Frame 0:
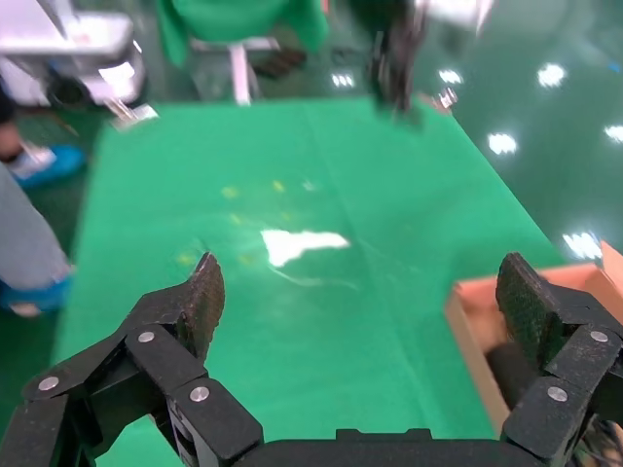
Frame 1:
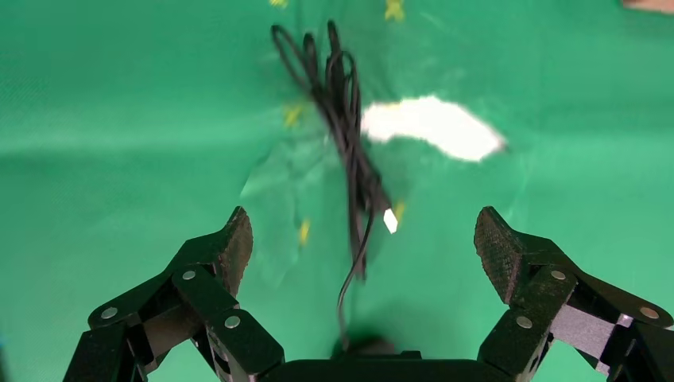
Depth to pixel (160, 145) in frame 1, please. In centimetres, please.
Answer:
20
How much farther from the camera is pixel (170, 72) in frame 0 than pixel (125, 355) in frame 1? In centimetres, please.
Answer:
216
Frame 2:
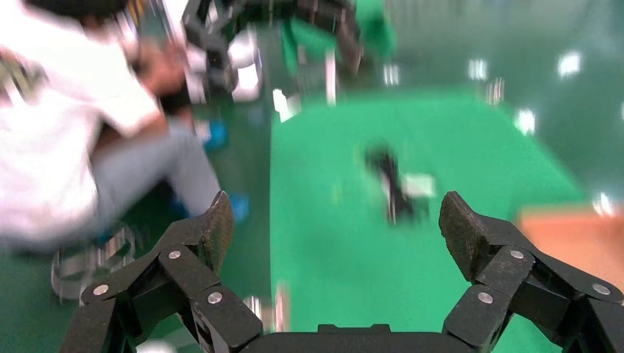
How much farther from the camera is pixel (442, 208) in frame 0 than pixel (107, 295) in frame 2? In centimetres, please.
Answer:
50
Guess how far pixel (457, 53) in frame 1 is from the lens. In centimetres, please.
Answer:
21
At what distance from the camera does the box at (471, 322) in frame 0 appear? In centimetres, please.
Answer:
45
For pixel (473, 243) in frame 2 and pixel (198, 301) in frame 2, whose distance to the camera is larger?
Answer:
pixel (473, 243) in frame 2
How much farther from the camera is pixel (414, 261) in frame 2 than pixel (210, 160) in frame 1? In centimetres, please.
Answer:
28
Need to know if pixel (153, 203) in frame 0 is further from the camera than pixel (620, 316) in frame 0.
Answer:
Yes.
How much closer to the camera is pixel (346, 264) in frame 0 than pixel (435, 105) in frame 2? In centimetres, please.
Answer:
26
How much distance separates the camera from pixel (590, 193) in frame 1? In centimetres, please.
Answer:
24
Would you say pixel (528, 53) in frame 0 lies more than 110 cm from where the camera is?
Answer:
Yes.
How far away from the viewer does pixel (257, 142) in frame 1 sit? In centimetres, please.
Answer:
21
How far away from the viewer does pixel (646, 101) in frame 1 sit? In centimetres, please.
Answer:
23
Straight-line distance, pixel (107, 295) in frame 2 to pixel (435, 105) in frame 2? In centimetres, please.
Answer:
79
